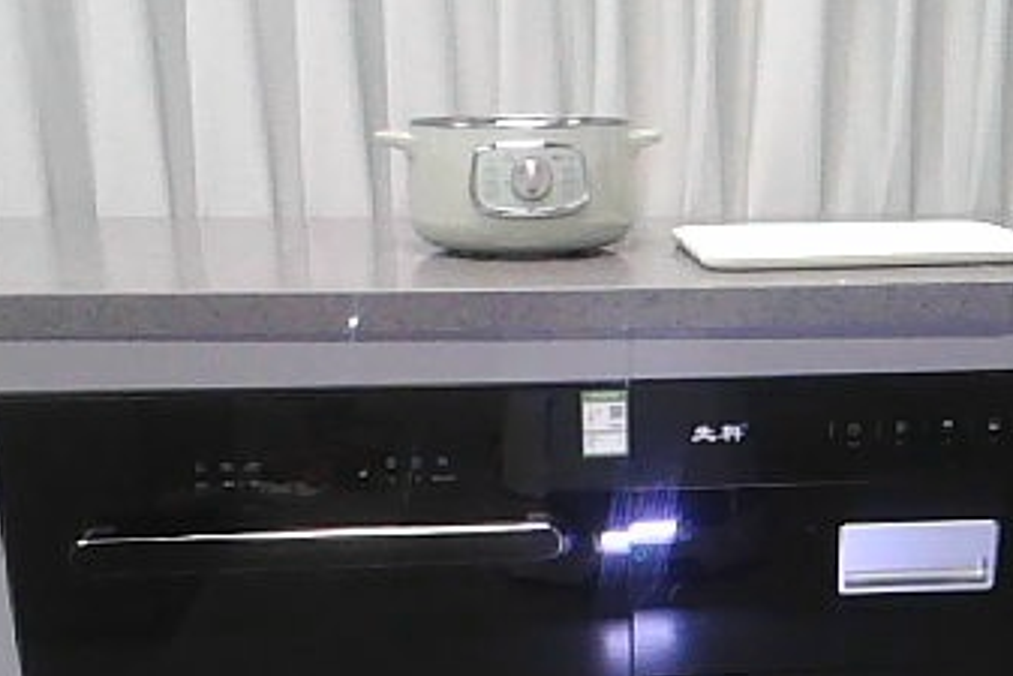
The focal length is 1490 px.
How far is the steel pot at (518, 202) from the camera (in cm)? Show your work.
Real span: about 13.2 cm
Endpoints: (518, 118), (518, 253)
Apparent span = 253 - 118 = 135 px
Distance = focal length * real span / apparent span = 1490 * 13.2 / 135 = 145.7 cm
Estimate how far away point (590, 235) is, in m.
1.551
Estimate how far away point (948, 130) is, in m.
2.003
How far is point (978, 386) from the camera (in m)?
1.456
